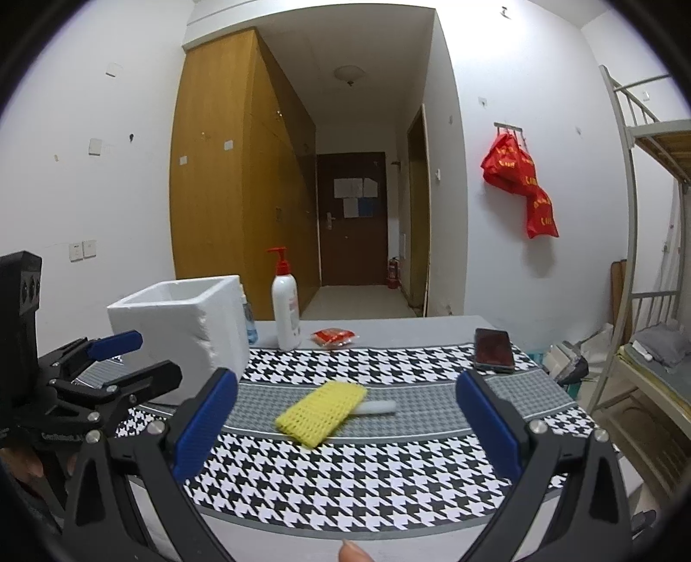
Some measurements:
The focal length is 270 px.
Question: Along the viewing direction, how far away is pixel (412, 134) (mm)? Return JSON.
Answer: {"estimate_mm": 2345}

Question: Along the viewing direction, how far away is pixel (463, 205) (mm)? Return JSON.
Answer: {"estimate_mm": 1301}

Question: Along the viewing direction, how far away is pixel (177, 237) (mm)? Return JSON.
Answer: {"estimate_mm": 1483}

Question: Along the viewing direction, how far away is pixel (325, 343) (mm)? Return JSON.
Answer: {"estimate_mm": 497}

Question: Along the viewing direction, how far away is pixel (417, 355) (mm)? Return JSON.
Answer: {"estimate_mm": 463}

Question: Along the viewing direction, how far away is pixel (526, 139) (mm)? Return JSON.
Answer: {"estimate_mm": 1074}

